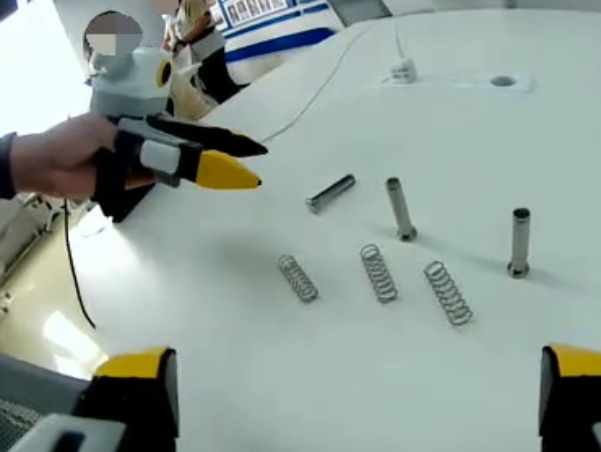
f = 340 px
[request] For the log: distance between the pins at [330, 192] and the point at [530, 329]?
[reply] about 0.237m
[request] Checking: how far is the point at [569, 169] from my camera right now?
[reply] about 0.246m
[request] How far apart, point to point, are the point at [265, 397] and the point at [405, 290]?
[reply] about 0.130m
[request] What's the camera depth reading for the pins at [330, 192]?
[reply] about 0.357m
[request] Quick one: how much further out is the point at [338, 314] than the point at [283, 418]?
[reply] about 0.046m
